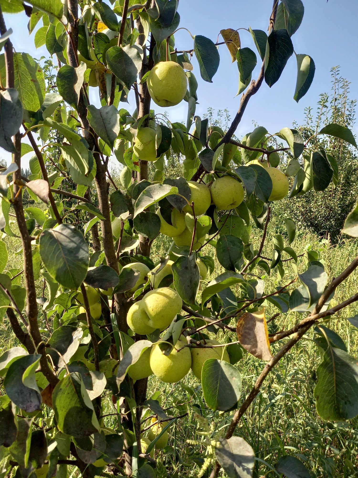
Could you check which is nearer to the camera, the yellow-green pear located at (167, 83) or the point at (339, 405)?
point at (339, 405)
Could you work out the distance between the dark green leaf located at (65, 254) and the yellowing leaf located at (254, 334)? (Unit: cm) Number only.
28.6
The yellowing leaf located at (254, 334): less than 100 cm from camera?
yes
